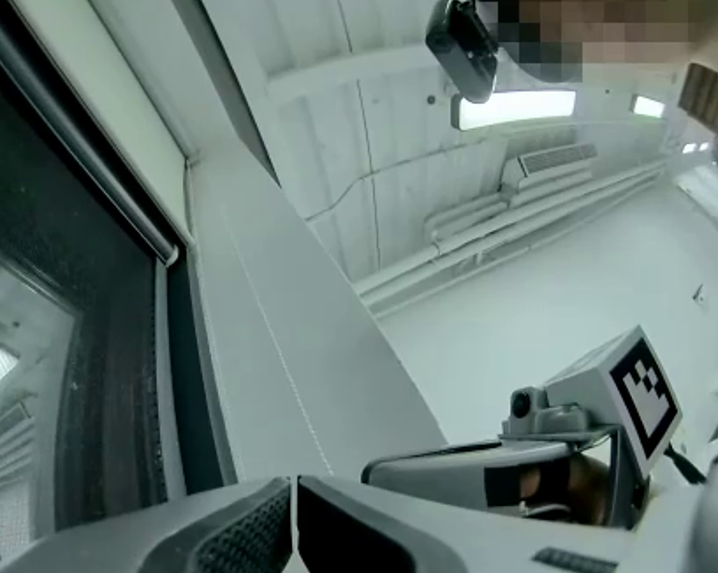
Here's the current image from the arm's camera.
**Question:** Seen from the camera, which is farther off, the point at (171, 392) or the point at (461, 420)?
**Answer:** The point at (461, 420).

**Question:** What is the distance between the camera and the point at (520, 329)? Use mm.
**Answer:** Approx. 1860 mm.

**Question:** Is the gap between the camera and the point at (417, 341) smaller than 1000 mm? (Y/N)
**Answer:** N.

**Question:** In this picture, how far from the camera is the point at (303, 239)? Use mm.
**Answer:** Approx. 451 mm.

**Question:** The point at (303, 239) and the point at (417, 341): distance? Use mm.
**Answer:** Approx. 1585 mm.

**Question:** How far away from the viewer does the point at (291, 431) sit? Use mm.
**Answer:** Approx. 258 mm.

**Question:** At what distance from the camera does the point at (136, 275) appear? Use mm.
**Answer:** Approx. 293 mm.

